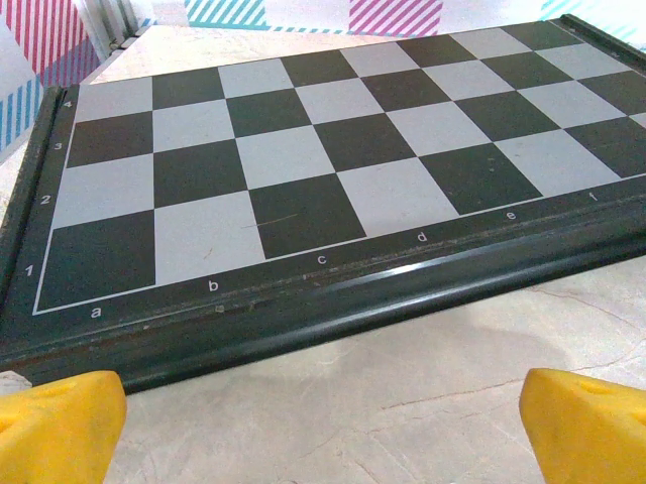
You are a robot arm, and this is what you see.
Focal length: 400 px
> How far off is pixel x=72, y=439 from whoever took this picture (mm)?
76 mm
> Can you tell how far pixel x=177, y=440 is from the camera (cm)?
14.6 cm
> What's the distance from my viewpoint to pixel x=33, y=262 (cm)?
14.8 cm
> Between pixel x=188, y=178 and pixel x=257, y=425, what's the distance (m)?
0.108 m
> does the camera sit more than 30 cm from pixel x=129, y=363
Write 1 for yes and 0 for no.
0
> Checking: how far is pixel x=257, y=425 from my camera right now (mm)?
149 mm
